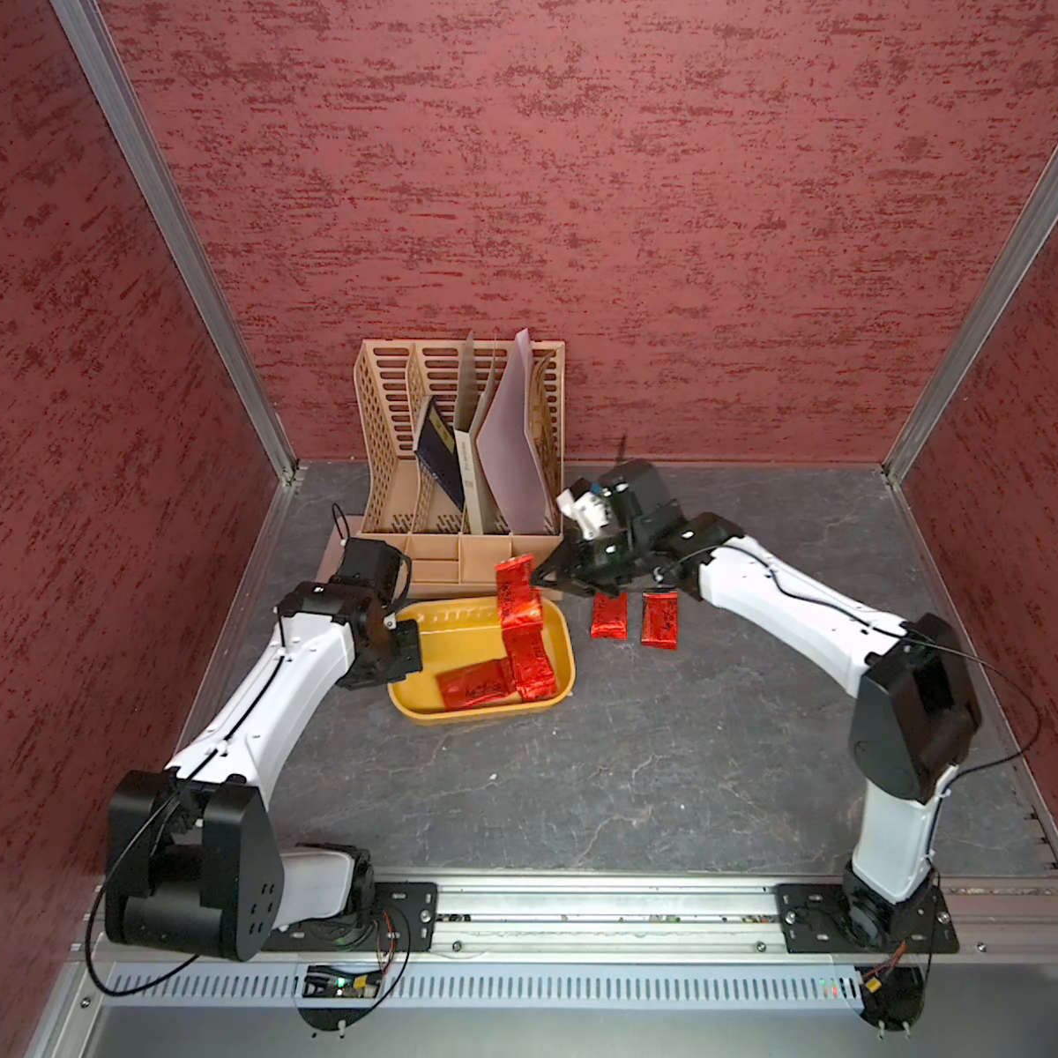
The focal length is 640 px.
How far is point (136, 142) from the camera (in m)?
0.804
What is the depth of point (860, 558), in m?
1.104
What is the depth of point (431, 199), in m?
0.880
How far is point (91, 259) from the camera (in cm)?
75.7
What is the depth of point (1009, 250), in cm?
91.6
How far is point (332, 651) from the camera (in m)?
0.561
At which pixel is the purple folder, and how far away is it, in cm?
(507, 447), 96.7 cm
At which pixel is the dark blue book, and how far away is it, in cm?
(437, 447), 101.6 cm
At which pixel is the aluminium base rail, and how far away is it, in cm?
(605, 971), 74.4 cm
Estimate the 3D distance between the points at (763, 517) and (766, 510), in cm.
2.3
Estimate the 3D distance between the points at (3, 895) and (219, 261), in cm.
83.1
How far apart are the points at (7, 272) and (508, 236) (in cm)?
57.5
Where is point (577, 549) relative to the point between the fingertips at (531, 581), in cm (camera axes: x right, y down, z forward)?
5.8, -4.4, -7.6
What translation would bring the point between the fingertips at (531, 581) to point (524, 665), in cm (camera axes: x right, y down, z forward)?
-1.3, 12.3, 6.7
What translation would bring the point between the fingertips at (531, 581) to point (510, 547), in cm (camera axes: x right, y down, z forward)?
-4.2, -3.7, 17.2
